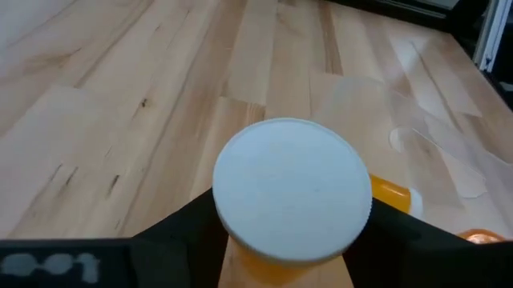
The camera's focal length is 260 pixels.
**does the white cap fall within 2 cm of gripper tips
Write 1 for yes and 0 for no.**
0

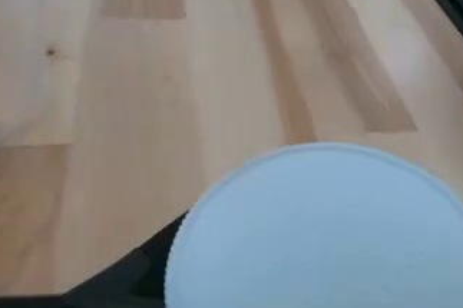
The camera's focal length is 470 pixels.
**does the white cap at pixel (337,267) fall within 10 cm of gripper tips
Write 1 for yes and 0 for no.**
1

